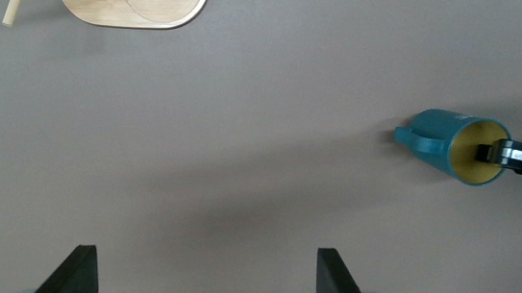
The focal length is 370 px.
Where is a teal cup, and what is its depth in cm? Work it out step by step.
Position in the image: (443, 137)
Opposite edges: (445, 172), (457, 112)
Apparent size = sqrt((457 - 445)^2 + (172 - 112)^2) = 61 px
Actual size ≈ 8.0 cm
Distance = focal length * actual size / apparent size = 370 * 8.0 / 61 = 48.5 cm
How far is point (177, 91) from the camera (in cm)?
55.3
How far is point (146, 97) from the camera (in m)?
0.554
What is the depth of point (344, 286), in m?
0.118
